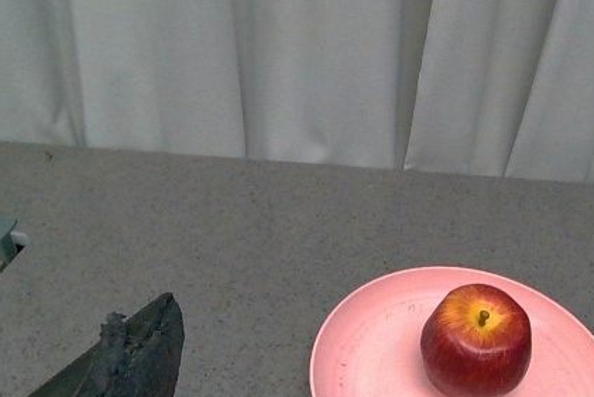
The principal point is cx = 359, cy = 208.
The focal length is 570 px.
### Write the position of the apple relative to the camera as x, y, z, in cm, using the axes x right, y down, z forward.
[8.1, 8.5, 38.4]

